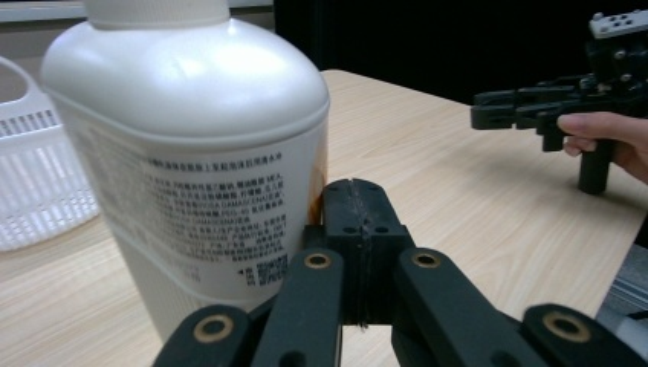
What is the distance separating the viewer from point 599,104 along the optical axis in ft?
0.945

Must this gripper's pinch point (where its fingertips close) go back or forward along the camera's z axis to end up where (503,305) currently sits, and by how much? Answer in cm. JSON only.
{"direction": "forward", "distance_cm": 12.0}

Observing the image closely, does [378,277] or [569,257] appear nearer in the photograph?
[378,277]

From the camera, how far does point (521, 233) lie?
0.300 metres

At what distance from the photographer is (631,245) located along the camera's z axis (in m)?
0.288

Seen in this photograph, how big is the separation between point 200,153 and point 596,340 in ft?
0.250

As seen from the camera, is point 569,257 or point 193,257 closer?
point 193,257

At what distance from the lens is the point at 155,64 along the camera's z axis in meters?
0.065

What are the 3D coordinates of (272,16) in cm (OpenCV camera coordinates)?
(-27.4, -89.5, 176.2)

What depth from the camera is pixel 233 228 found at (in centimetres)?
9.5

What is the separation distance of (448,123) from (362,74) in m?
1.040

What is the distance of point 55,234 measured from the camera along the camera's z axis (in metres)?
0.280

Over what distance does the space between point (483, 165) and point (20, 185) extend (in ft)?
1.489

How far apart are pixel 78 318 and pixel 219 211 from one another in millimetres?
212

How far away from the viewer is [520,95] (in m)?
0.344

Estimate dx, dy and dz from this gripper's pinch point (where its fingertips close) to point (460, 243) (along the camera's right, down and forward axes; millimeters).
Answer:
(110, 45, 175)

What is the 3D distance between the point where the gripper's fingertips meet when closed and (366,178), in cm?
27.0

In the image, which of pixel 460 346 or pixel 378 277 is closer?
pixel 460 346

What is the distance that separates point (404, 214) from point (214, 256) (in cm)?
25.1

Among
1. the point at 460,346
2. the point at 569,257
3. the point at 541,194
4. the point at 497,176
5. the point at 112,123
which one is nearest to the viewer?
the point at 460,346

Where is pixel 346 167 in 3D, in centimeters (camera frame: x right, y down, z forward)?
(2.7, -2.0, 40.6)

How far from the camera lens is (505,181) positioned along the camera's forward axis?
0.376 metres

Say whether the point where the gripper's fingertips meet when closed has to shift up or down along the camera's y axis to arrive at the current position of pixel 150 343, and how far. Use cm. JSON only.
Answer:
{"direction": "down", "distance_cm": 9.5}

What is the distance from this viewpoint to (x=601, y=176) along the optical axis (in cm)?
33.4

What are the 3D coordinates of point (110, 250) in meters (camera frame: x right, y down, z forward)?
(-0.183, 0.057, 0.283)

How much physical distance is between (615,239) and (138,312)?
15.53 inches

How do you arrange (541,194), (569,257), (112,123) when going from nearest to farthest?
1. (112,123)
2. (569,257)
3. (541,194)
